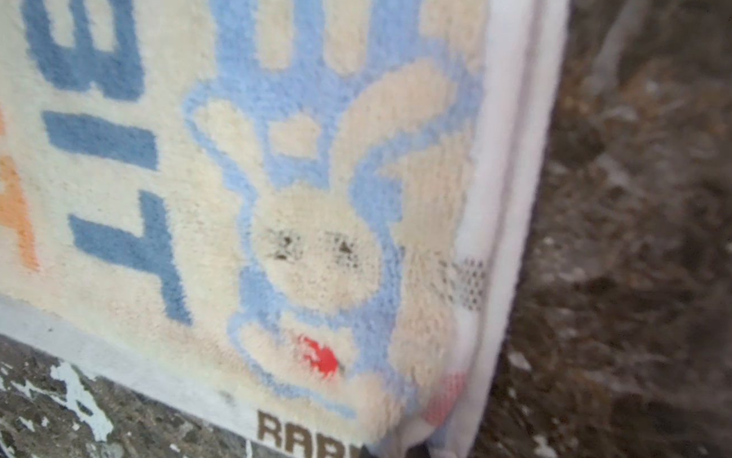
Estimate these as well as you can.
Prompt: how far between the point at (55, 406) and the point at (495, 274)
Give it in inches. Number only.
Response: 8.2

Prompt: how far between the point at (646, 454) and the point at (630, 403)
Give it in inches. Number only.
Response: 0.4

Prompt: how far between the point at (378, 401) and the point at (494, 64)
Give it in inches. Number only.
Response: 2.8

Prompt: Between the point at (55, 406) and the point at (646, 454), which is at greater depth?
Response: point at (55, 406)

